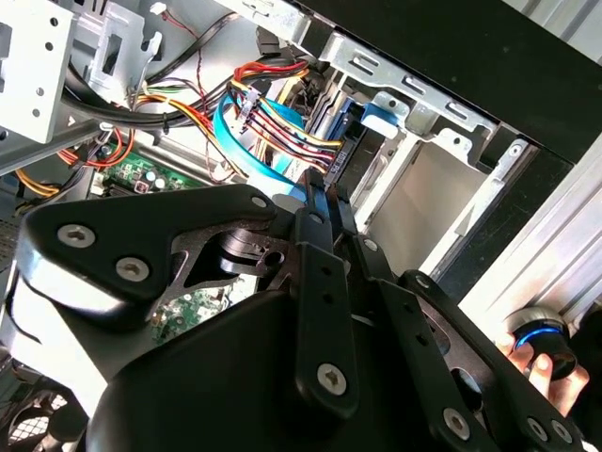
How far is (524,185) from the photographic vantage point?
0.172 metres

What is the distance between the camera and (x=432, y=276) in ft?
0.650

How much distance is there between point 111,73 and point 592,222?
0.461 m

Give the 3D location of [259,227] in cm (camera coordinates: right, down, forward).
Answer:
(-1.2, 0.1, 10.7)

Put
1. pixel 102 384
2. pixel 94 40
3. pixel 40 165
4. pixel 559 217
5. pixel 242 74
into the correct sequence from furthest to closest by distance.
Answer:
pixel 559 217 → pixel 40 165 → pixel 94 40 → pixel 242 74 → pixel 102 384

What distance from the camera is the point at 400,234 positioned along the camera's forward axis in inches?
11.70

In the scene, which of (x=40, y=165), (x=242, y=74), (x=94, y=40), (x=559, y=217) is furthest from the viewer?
(x=559, y=217)

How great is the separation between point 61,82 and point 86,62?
168mm

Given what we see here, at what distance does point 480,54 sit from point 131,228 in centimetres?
14.6

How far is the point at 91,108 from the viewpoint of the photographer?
232mm

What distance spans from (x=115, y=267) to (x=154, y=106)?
277 mm

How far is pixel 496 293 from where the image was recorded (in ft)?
1.367

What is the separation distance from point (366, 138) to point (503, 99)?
0.201 feet

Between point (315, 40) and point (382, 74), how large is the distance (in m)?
0.031

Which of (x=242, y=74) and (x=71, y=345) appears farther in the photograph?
(x=242, y=74)

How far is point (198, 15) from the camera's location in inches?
11.70

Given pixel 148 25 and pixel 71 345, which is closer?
pixel 71 345

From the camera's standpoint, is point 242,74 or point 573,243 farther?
point 573,243

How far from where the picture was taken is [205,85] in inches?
12.60

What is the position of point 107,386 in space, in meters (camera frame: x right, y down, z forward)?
(-0.031, 0.026, 0.059)

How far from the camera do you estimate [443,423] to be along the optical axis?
0.215 ft

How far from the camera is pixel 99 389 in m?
0.062

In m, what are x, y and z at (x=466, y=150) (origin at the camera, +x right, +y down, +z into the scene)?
(0.081, -0.036, 0.181)
